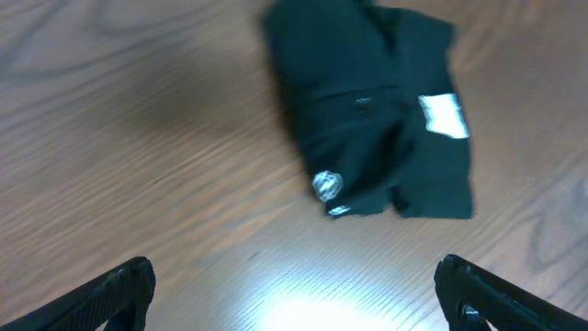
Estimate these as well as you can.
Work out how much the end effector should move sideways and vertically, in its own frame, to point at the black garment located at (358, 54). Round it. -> Move the gripper 5 cm right and 5 cm up.
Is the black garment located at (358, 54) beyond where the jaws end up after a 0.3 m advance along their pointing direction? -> No
